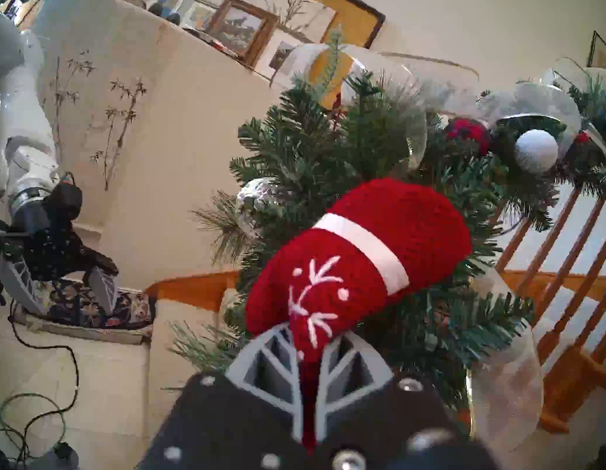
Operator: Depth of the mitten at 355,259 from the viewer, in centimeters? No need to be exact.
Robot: 10 cm
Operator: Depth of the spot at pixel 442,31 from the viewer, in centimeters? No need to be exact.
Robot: 155 cm
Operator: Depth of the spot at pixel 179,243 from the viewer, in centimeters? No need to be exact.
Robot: 159 cm
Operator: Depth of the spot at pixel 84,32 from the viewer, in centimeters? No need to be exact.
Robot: 102 cm
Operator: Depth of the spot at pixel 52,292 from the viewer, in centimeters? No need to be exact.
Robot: 123 cm
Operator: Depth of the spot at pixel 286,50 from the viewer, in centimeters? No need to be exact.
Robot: 152 cm
